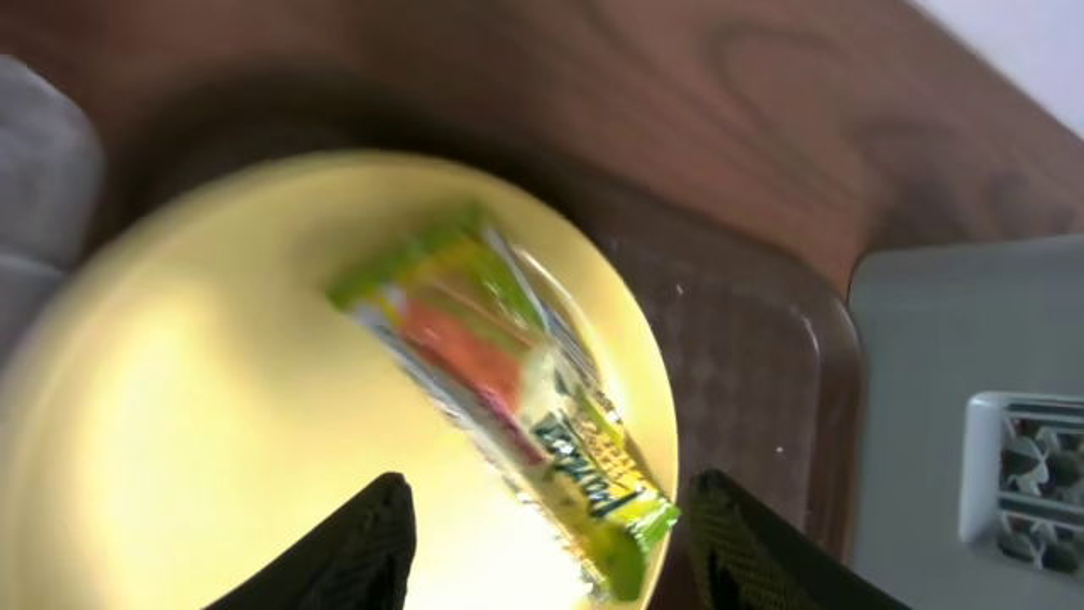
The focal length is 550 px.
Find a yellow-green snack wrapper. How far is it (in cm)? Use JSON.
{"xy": [507, 399], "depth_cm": 17.4}
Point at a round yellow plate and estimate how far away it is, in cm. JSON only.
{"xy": [187, 373], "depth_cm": 14.4}
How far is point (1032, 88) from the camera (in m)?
0.379
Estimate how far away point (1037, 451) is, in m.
0.203
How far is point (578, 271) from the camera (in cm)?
18.2
